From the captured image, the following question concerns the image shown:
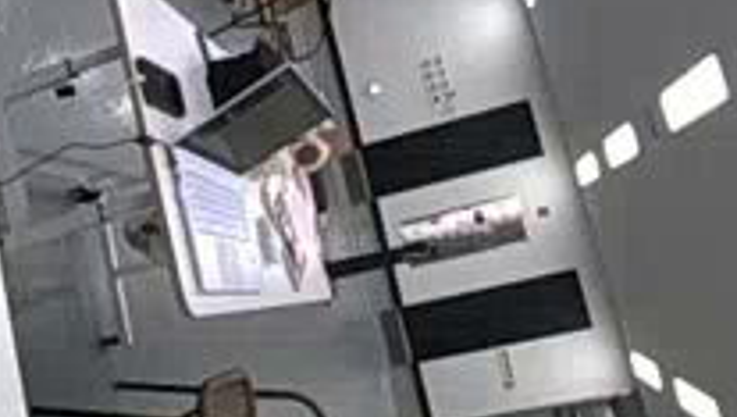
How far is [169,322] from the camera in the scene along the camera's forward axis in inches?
113.85

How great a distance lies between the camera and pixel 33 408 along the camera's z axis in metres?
1.796

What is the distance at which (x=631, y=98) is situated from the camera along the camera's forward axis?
653.9 cm

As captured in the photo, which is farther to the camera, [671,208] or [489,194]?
[489,194]

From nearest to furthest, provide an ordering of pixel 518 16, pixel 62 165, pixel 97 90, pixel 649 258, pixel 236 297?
pixel 236 297 < pixel 62 165 < pixel 97 90 < pixel 649 258 < pixel 518 16

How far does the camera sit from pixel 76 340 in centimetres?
213.3

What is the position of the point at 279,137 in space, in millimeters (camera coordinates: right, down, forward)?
(-173, -135, 1461)

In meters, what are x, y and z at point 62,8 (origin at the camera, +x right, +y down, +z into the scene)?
(-1.095, -0.719, 2.623)

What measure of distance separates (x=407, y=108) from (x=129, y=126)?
6.029 meters

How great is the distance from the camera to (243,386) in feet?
6.804

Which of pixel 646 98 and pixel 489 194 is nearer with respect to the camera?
pixel 646 98

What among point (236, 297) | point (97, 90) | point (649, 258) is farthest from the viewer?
point (649, 258)

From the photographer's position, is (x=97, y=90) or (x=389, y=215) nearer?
(x=97, y=90)

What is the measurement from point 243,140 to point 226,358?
226.2 cm

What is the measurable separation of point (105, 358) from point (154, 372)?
371 mm

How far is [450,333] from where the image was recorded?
30.863ft

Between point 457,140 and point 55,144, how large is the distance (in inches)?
270.53

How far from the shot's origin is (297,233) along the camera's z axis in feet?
6.403

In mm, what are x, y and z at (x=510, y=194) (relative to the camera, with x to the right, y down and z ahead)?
(1518, -161, 8988)

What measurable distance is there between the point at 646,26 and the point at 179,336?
13.968 ft

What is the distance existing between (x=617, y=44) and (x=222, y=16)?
3270mm

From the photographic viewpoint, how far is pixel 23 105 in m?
2.205

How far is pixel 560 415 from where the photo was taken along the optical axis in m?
9.337
